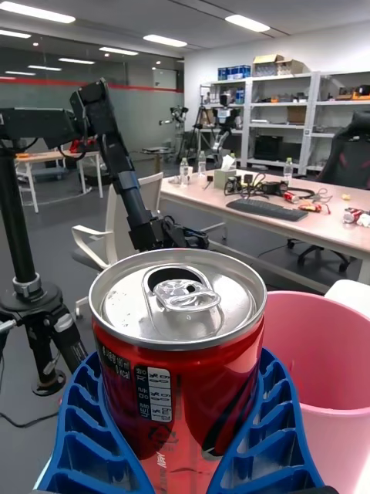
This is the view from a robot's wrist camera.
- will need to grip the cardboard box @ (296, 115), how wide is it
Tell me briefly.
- 0.367 meters
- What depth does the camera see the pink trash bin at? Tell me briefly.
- Approximately 0.353 meters.
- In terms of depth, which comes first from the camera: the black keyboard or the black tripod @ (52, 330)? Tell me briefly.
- The black tripod.
